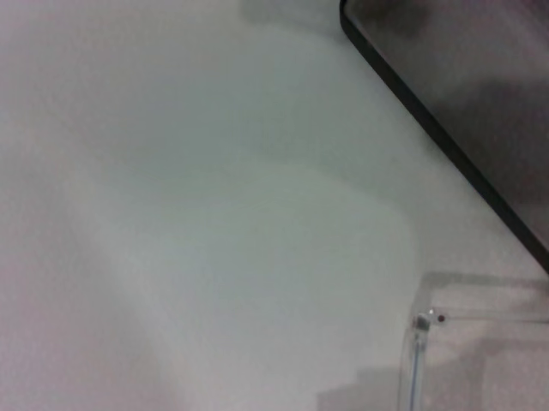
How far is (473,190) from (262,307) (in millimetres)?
105

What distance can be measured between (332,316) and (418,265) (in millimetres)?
43

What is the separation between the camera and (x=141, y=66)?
25.1 centimetres

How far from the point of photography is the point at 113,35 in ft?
0.836

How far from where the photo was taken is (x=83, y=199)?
24.4 cm

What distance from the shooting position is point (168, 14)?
0.831 ft

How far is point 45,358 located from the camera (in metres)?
0.233

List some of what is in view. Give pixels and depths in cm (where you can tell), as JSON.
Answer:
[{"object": "case", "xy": [462, 120], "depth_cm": 22.9}, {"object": "glasses", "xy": [426, 335]}]

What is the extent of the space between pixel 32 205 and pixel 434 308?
0.188m

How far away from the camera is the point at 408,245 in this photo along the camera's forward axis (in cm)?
22.5

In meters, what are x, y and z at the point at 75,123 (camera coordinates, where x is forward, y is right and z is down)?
(0.250, -0.098, -0.040)

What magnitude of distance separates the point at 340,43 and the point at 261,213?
0.087 meters

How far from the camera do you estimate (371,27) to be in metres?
0.233

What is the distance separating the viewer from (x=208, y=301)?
229 mm

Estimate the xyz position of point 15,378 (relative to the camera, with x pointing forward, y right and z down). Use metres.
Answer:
(0.233, -0.117, 0.077)
